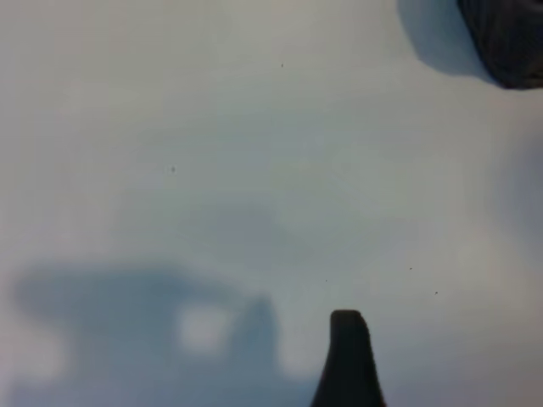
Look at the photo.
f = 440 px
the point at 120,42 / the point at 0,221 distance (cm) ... 15.9
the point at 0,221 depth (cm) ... 28.5
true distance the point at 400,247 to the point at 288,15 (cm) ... 20.8
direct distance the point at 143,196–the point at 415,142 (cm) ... 19.3
